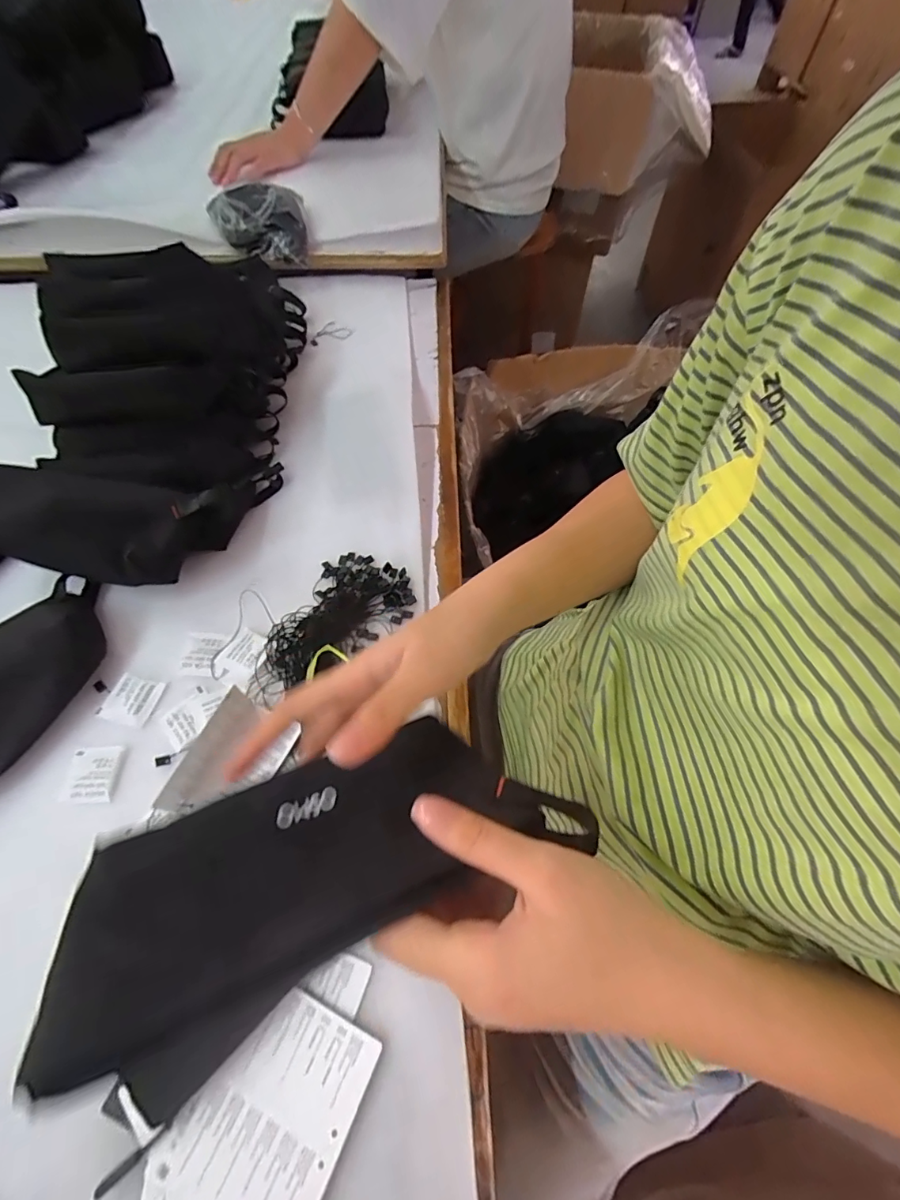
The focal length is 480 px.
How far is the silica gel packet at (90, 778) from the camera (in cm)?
36.3
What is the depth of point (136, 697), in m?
0.39
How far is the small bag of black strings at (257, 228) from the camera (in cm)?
69.3
